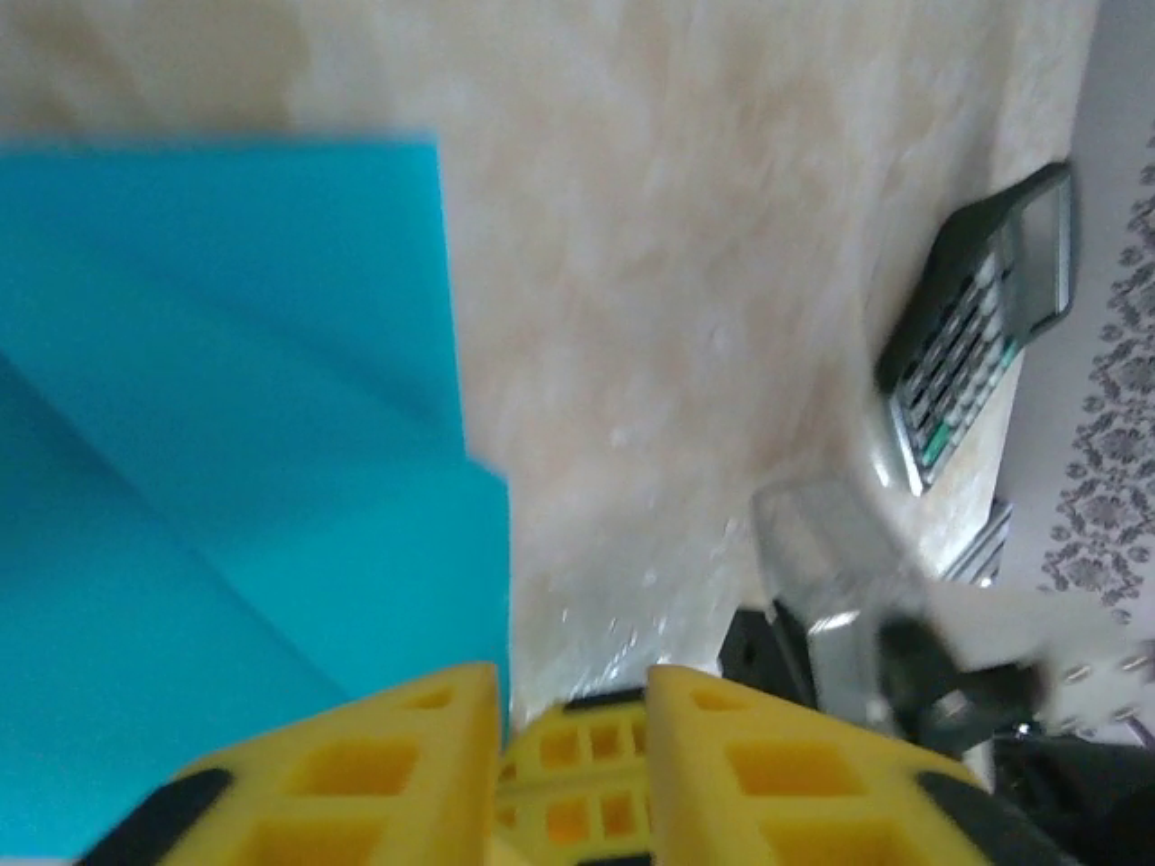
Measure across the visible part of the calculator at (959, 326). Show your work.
Real span ≈ 14.6 cm
Opposite edges: (888, 418), (1072, 181)
Apparent span = sqrt((1072 - 888)^2 + (418 - 181)^2) = 300 px
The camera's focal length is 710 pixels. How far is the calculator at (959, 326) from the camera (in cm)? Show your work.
Depth = focal length * real span / apparent span = 710 * 14.6 / 300 = 34.6 cm
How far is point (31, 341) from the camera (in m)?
0.096
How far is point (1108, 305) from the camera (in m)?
0.557
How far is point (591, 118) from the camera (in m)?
0.162
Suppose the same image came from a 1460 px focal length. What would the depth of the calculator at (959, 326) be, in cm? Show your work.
Depth = focal length * real span / apparent span = 1460 * 14.6 / 300 = 71.1 cm
